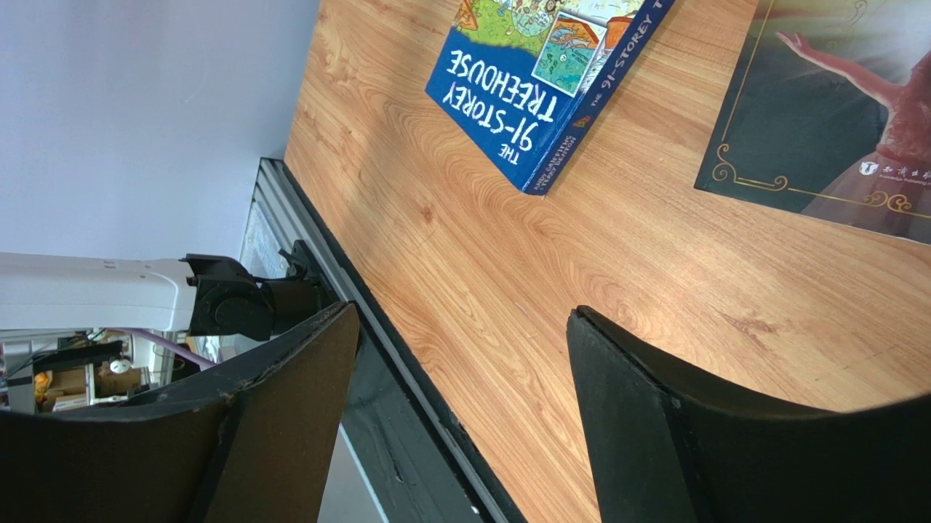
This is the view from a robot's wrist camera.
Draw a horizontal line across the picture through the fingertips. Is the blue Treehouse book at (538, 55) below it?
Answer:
No.
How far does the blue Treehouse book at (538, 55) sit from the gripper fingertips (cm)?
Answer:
It measures 19.9 cm.
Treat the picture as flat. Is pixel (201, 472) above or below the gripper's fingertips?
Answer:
In the picture, pixel (201, 472) is below the gripper's fingertips.
